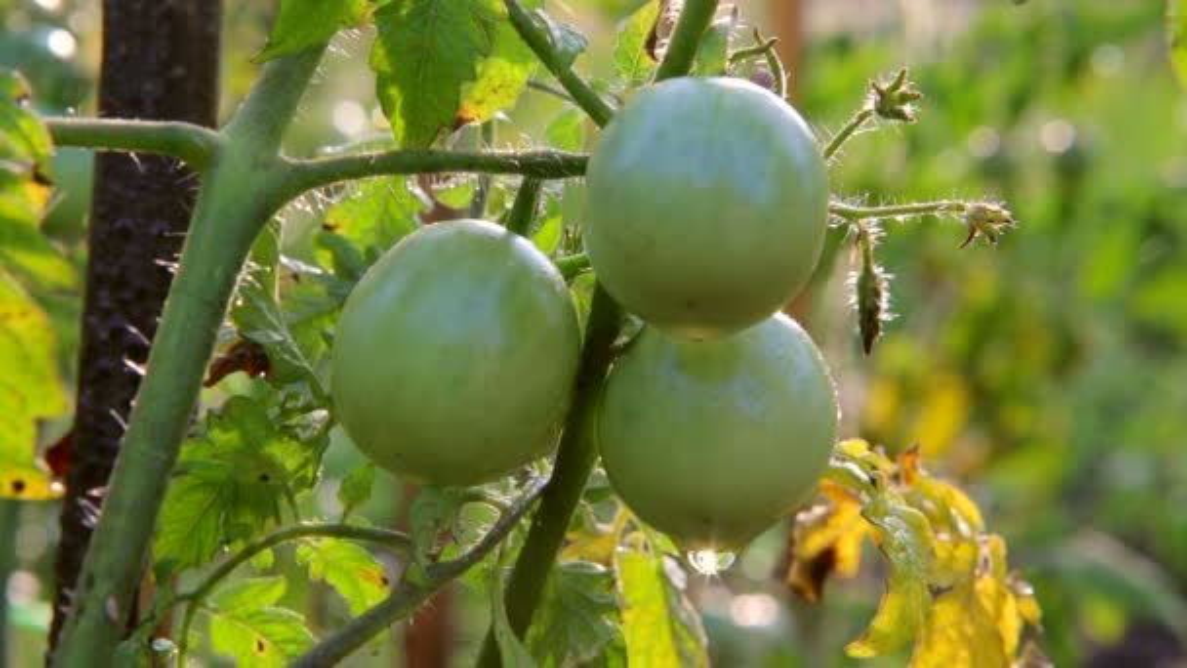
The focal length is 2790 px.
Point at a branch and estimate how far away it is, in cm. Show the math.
Position in the image: (426, 167)
Opposite edges: (286, 170), (586, 159)
Apparent size = √((586 - 286)² + (170 - 159)²) = 300 px
Real size ≈ 7.1 cm
Distance = focal length × real size / apparent size = 2790 × 7.1 / 300 = 66.0 cm
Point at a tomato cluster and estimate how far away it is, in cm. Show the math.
Position in the image: (668, 266)
Opposite edges: (344, 422), (820, 247)
Apparent size = √((820 - 344)² + (422 - 247)²) = 507 px
Real size ≈ 11.6 cm
Distance = focal length × real size / apparent size = 2790 × 11.6 / 507 = 63.8 cm
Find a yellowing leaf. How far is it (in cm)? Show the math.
Position in the image: (902, 579)
Opposite edges: (891, 651), (900, 497)
Apparent size = √((900 - 891)² + (651 - 497)²) = 154 px
Real size ≈ 3.9 cm
Distance = focal length × real size / apparent size = 2790 × 3.9 / 154 = 70.7 cm
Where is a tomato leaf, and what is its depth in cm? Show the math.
Position in the image: (231, 483)
Opposite edges: (161, 561), (280, 426)
Apparent size = √((280 - 161)² + (561 - 426)²) = 180 px
Real size ≈ 4.5 cm
Distance = focal length × real size / apparent size = 2790 × 4.5 / 180 = 69.8 cm
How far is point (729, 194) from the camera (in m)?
0.60
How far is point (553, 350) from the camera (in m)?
0.64
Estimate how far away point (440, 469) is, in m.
0.64
